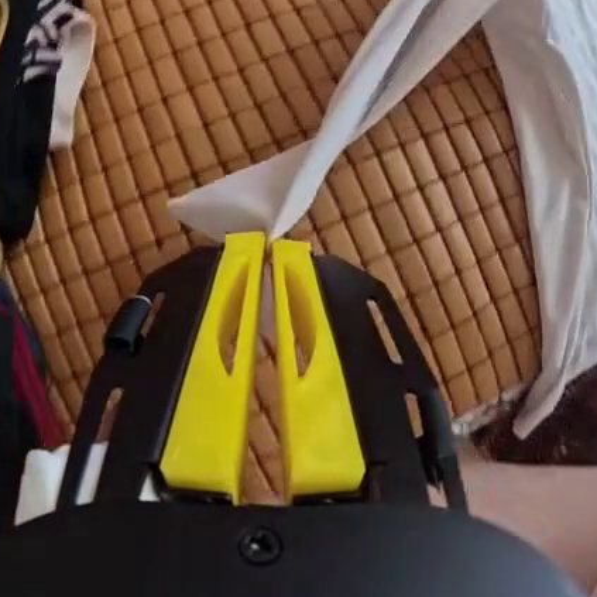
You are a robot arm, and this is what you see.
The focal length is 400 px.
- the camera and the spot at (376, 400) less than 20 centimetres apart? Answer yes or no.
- Yes.
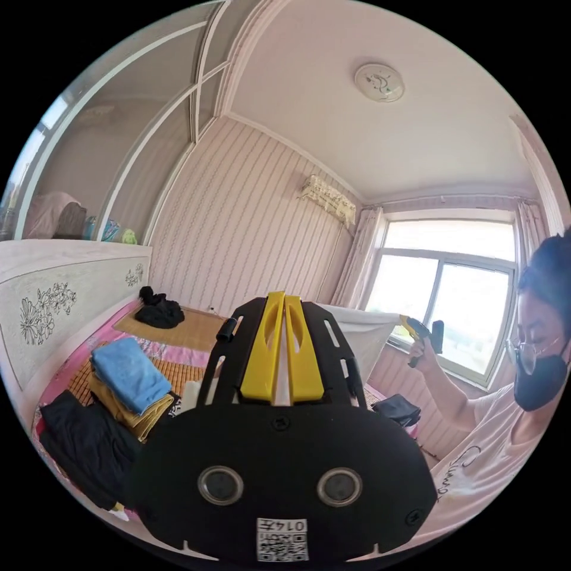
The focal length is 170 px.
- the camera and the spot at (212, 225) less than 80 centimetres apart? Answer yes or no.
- No.
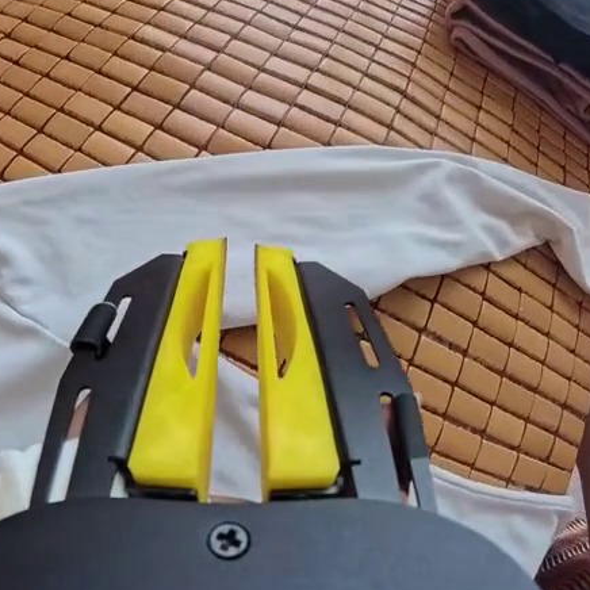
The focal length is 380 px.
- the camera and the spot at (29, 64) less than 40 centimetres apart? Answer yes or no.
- Yes.
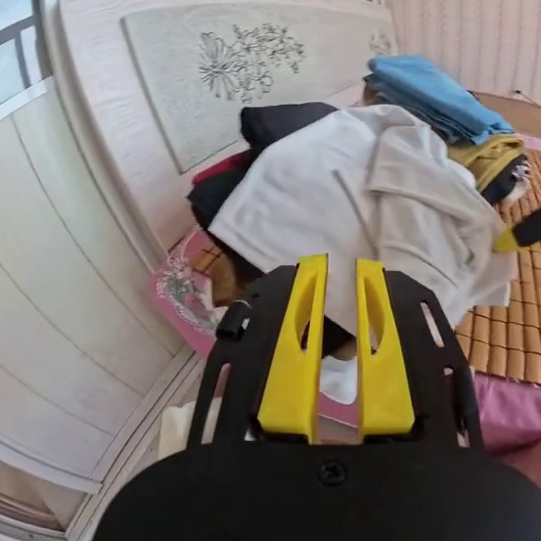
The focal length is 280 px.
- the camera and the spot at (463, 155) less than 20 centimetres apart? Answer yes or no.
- No.
